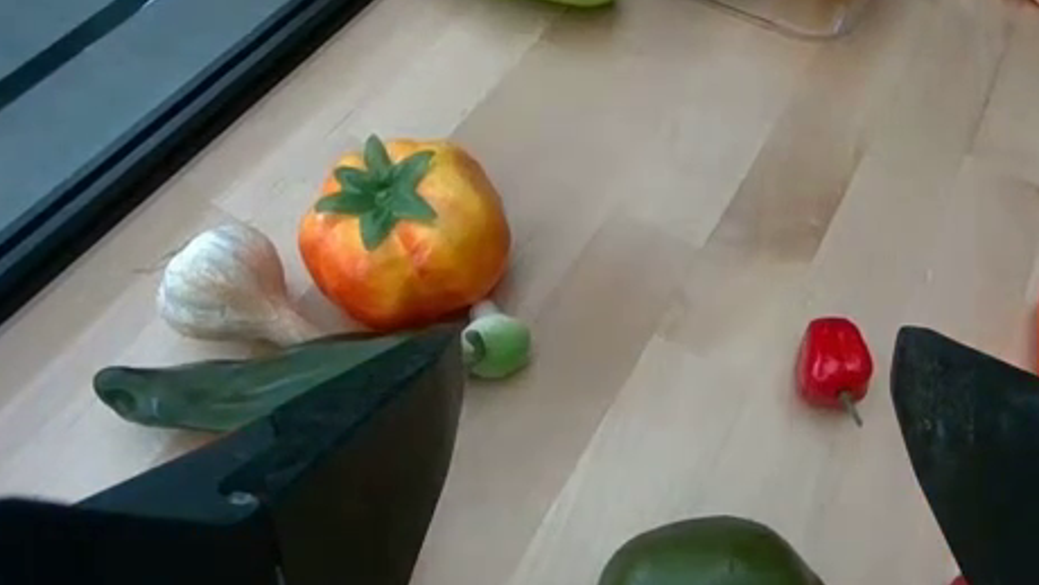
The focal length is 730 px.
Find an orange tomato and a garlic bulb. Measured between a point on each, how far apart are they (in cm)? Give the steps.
Orange tomato: at (403, 238), depth ≈ 27.0 cm
Garlic bulb: at (222, 301), depth ≈ 28.1 cm
Difference in the image plane ≈ 7.7 cm
Depth difference = 28.1 - 27.0 = 1.1 cm
Distance = sqrt(difference in the image plane^2 + depth difference^2) = sqrt(7.7^2 + 1.1^2) = 7.8 cm
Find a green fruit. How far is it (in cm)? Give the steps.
Location: (705, 574)
Edge pixels: (604, 573), (812, 573)
Apparent size = 812 - 604 = 208 px
Real size ≈ 6.7 cm
Depth = focal length * real size / apparent size = 730 * 6.7 / 208 = 23.5 cm
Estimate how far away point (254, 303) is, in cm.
28.8
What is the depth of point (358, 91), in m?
0.388
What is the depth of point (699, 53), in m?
0.415
